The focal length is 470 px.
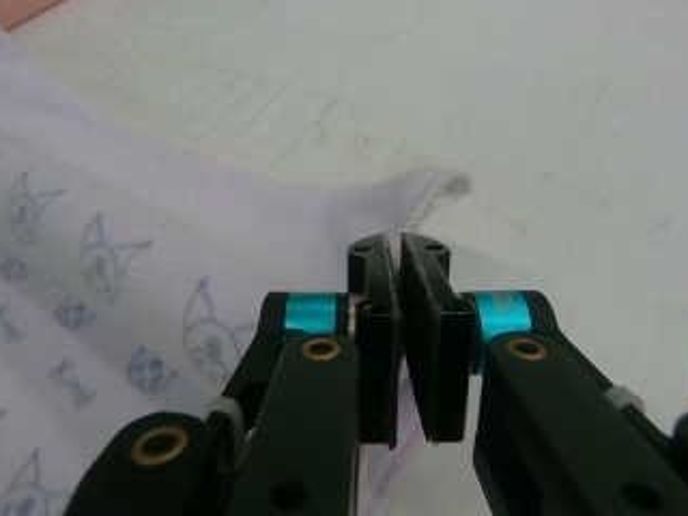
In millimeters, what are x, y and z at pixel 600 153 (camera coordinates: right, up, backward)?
(118, 48, -213)

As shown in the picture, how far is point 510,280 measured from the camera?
18.1 cm

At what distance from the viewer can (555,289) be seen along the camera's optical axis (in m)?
0.176

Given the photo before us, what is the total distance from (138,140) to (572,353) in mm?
265

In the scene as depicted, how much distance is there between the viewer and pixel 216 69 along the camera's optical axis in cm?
31.8

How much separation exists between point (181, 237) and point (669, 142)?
0.217m

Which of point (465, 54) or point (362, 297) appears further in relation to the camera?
point (465, 54)

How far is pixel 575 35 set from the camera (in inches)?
10.69

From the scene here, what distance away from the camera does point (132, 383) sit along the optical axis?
0.587ft

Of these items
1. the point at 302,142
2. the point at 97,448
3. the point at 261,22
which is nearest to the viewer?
the point at 97,448

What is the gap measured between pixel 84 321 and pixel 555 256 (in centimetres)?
19.7

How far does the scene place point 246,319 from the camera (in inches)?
6.33

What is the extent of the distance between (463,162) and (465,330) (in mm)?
162

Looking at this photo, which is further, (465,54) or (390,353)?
(465,54)

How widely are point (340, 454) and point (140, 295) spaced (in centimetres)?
14.2

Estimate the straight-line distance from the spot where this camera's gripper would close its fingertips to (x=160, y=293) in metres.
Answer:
0.096

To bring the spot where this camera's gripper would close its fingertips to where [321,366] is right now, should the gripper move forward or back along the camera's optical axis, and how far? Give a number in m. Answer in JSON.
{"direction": "back", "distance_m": 0.045}

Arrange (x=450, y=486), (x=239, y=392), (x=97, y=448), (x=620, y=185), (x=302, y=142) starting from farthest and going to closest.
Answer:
(x=302, y=142), (x=620, y=185), (x=97, y=448), (x=450, y=486), (x=239, y=392)

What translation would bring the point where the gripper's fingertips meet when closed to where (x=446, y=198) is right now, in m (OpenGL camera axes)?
(0.037, 0.033, -0.098)

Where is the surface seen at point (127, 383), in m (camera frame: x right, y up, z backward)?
(-0.083, -0.048, -0.179)

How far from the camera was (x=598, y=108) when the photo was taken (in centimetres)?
23.1

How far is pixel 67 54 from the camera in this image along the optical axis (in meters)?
0.374

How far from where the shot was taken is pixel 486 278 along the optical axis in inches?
7.22

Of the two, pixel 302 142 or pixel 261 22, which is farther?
pixel 261 22

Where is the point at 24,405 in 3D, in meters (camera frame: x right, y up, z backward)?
(-0.124, -0.057, -0.181)

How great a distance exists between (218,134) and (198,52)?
105 mm

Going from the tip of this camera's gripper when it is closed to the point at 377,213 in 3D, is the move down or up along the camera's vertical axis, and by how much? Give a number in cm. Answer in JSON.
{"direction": "up", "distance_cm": 2.6}
